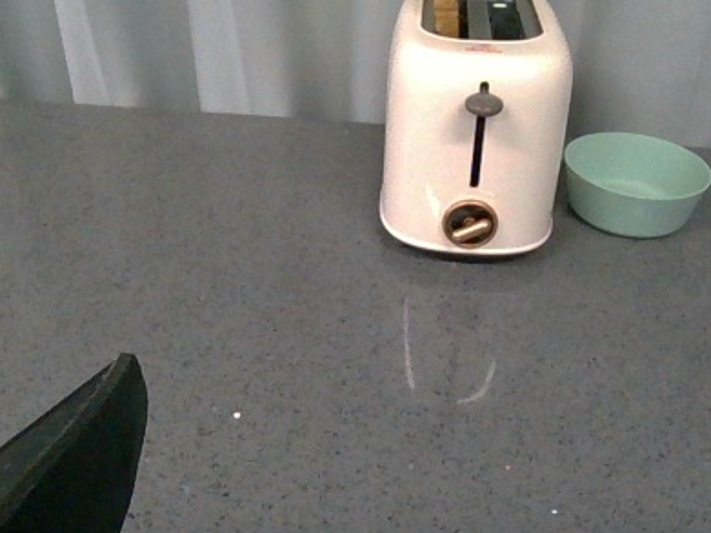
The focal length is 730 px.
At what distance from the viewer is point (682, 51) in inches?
26.67

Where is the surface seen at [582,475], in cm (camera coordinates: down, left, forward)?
(11.2, -12.3, 39.4)

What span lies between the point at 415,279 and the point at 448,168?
89mm

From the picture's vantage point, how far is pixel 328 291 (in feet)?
1.74

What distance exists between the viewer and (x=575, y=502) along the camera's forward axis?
0.38m

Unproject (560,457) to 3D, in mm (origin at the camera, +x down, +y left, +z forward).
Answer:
(105, -114, 405)

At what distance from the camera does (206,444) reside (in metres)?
0.41

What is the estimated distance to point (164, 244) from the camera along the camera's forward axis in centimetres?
58.4

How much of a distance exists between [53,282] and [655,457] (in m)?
0.42

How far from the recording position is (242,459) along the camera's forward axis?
1.321 ft

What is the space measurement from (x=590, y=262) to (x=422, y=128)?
0.18 metres

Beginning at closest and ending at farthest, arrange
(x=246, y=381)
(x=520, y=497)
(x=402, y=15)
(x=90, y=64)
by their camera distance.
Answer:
(x=520, y=497) → (x=246, y=381) → (x=402, y=15) → (x=90, y=64)

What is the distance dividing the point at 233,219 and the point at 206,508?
0.956ft

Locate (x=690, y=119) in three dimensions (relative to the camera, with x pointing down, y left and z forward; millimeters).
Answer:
(-149, -338, 720)

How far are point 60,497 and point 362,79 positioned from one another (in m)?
0.71

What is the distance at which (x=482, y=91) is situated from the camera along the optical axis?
464 mm

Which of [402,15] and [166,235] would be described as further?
[166,235]

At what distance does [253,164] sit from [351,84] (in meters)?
0.15

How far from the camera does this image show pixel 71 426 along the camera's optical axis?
83 mm

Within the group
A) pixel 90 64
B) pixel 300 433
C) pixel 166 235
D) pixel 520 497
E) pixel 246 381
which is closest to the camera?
pixel 520 497

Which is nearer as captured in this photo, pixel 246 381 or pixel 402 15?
pixel 246 381

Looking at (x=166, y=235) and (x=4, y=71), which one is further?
(x=4, y=71)

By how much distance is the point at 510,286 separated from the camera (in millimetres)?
537
